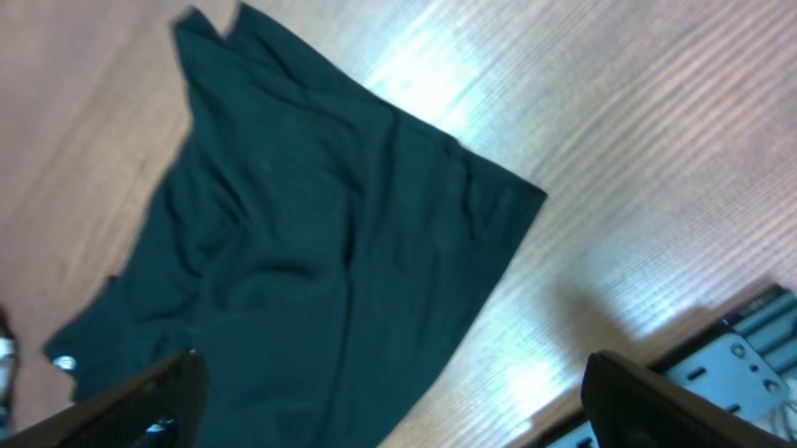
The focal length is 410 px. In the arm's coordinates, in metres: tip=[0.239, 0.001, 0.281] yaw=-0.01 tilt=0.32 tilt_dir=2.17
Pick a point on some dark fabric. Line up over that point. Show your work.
Dark fabric: pixel (336, 228)
Spot straight below the gripper: (455, 210)
Error right in the image ≈ -0.113 m
Error up in the image ≈ -0.020 m
Image right, in the arm's axes = (cos(yaw), sin(yaw)) = (cos(-0.01), sin(-0.01)) = (1.000, -0.010)
Image up, in the arm's axes = (-sin(yaw), cos(yaw)) = (0.010, 1.000)
Move = error right × image right + error up × image up = -0.113 × (1.000, -0.010) + (-0.020) × (0.010, 1.000) = (-0.113, -0.019) m
Target = tip + move = (0.239, 0.001) + (-0.113, -0.019) = (0.126, -0.018) m
Length of the move = √((-0.113)² + (-0.019)²) = 0.115 m
Already lined up (within 0.02 m)? 0.115 ≥ 0.02, so no
